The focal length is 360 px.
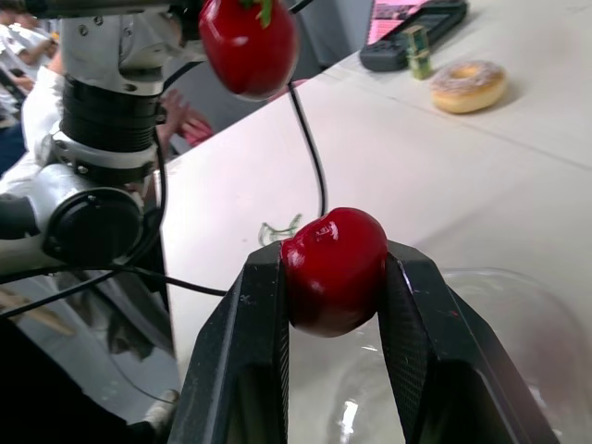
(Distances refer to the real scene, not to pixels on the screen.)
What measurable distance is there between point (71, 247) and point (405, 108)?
421mm

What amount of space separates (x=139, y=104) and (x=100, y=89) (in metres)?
0.023

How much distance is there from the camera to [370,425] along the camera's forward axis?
0.733 feet

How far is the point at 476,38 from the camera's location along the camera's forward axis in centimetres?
54.5

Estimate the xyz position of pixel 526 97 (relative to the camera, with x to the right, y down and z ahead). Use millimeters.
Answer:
(255, -138, 396)

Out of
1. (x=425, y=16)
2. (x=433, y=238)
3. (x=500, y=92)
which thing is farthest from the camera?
(x=425, y=16)

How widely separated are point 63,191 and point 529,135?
40.2 cm

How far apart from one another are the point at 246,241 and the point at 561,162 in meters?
0.315

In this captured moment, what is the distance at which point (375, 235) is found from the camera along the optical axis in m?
0.083

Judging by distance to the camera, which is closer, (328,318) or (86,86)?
(328,318)

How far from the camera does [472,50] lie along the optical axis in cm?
52.4

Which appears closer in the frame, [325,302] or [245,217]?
[325,302]

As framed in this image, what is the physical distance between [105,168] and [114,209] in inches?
1.10

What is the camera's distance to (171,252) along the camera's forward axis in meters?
0.464

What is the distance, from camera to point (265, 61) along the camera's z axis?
9.3cm

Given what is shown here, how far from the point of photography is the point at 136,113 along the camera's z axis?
236mm

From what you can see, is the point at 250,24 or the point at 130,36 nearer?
the point at 250,24

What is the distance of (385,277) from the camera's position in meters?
0.082

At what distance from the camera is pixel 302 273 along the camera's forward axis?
7.8cm

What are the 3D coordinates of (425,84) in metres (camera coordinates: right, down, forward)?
(0.185, -0.196, 0.512)

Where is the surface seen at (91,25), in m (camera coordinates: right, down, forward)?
(-0.113, -0.110, 0.200)

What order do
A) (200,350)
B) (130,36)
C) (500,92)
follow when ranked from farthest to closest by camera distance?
(500,92) > (130,36) > (200,350)

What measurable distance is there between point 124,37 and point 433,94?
366 millimetres
